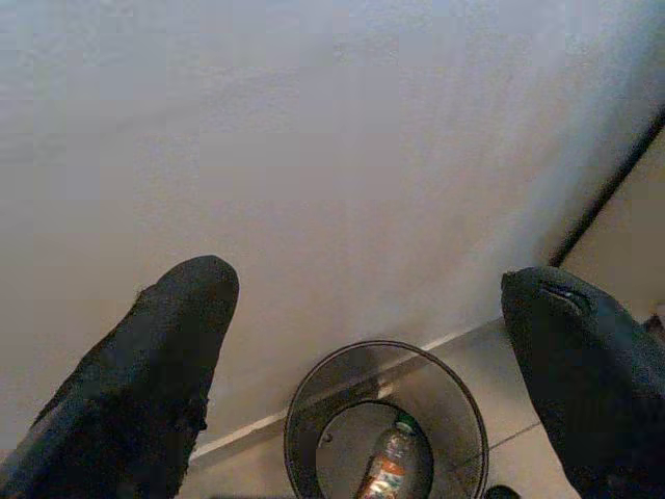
How far off is the spot at pixel (35, 109) from whoever took this picture? Give it in cm.
19.0
Estimate how far from the lens the spot at pixel (366, 50) is. Give it in cm.
24.7
depth of the spot at pixel (336, 112)
Give it in cm.
27.4
